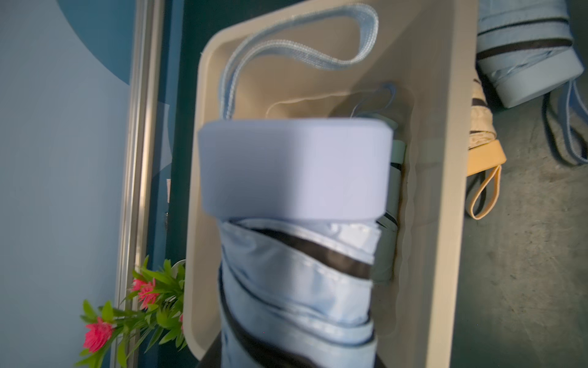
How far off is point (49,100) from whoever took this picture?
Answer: ~25.5 centimeters
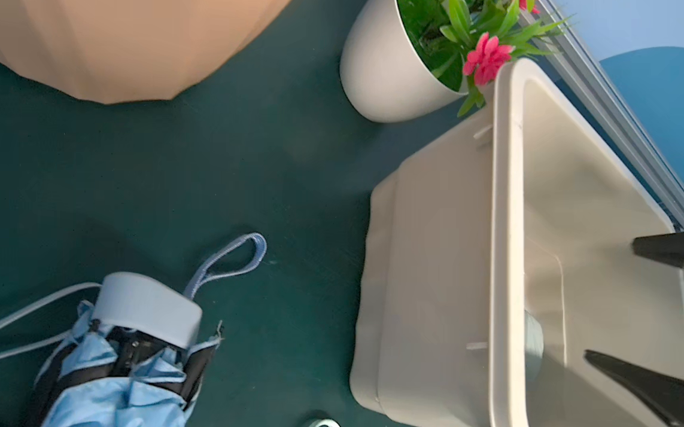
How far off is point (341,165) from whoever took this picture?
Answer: ~31.9 centimeters
